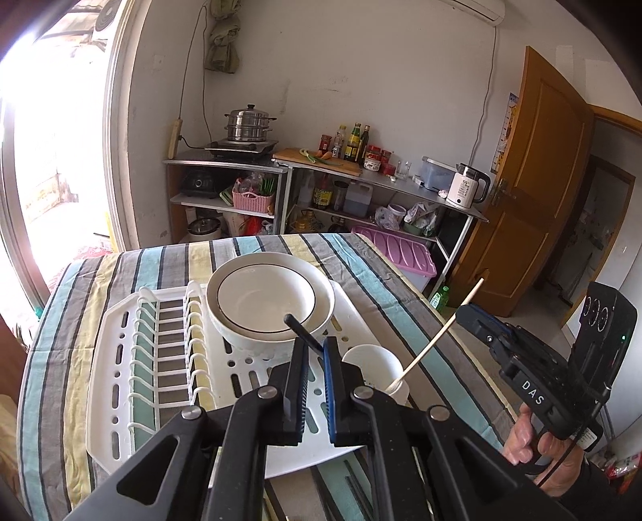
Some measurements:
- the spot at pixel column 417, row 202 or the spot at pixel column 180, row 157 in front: the spot at pixel column 180, row 157
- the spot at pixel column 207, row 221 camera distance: 4.8 feet
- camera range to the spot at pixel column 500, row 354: 0.4 feet
